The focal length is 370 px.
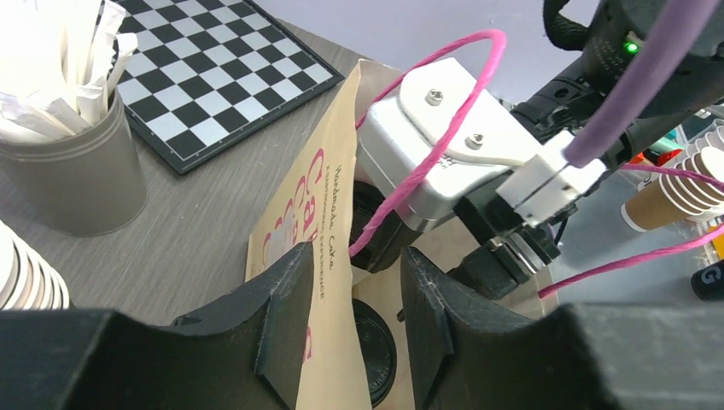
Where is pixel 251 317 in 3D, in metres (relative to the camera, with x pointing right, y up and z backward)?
(-0.022, -0.022, -0.075)

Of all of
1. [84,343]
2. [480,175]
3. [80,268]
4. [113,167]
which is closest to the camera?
[84,343]

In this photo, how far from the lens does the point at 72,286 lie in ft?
1.190

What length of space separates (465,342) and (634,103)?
0.060m

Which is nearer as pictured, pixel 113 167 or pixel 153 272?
pixel 113 167

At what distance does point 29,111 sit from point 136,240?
203 millimetres

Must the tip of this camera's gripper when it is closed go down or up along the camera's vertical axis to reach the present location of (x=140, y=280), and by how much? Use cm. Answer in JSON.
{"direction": "down", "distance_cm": 5.9}

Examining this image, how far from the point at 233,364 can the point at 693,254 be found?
937mm

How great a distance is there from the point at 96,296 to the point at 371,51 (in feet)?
1.965

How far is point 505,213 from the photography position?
0.347 ft

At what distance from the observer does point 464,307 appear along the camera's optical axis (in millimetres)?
83

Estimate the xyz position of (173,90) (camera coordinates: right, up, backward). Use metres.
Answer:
(-0.254, 0.157, -0.494)

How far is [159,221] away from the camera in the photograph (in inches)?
16.61

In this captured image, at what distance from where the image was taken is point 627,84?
7.4 cm

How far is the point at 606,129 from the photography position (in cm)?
8.0

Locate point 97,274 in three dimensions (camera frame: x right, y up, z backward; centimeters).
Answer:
(-27.1, -6.9, -37.5)

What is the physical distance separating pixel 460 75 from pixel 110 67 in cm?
28.2

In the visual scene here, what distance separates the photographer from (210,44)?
56.0 centimetres

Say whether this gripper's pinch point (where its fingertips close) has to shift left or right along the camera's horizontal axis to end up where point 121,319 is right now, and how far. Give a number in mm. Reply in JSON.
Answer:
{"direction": "left", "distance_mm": 22}

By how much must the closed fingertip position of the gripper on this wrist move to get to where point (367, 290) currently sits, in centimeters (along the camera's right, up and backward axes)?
(0.8, -6.1, -19.9)

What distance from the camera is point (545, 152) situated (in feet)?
0.296

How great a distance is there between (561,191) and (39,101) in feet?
0.956

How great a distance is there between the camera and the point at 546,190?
0.092 meters

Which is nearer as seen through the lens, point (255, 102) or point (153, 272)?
point (153, 272)

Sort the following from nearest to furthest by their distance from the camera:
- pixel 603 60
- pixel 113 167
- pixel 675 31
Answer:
pixel 675 31, pixel 603 60, pixel 113 167

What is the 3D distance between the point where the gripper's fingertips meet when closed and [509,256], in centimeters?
6.3
